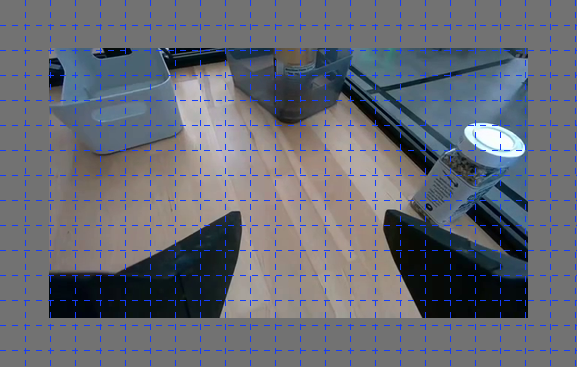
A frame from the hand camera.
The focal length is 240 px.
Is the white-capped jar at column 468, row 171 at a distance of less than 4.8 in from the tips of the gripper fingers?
no
